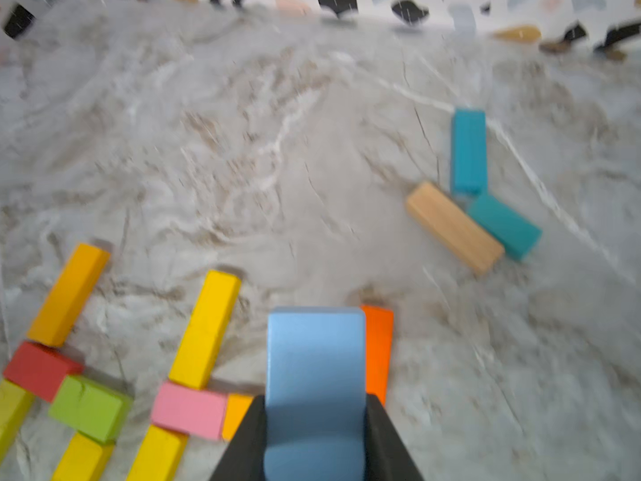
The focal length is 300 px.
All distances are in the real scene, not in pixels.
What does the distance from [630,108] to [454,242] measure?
248 mm

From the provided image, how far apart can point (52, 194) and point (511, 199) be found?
0.50 meters

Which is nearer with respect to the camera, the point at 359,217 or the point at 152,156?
the point at 359,217

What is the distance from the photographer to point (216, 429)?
0.749ft

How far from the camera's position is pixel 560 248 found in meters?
0.27

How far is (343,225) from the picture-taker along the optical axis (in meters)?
0.30

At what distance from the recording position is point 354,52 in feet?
1.25

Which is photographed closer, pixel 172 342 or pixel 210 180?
pixel 172 342

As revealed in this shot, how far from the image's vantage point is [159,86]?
1.285 feet

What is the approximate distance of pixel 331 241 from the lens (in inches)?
11.49

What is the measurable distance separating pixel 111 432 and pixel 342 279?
22.0cm

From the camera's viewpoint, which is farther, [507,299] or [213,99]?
[213,99]

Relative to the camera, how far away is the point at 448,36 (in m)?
0.38

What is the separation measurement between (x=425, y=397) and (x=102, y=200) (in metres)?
0.38

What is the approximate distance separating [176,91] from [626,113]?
51.3 centimetres

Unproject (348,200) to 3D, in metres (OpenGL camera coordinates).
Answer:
(0.028, 0.038, -0.306)

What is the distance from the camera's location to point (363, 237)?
0.951ft

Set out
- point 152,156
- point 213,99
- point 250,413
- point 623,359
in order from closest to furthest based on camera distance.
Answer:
point 250,413 < point 623,359 < point 152,156 < point 213,99

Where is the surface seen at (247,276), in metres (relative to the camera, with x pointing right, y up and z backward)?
(-0.070, -0.032, -0.287)

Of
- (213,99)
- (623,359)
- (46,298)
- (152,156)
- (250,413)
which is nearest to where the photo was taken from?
(250,413)

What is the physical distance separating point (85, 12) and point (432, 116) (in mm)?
556

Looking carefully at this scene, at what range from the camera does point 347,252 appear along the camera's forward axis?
28.6 centimetres

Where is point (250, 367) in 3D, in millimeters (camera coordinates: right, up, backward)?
(-60, -102, -257)
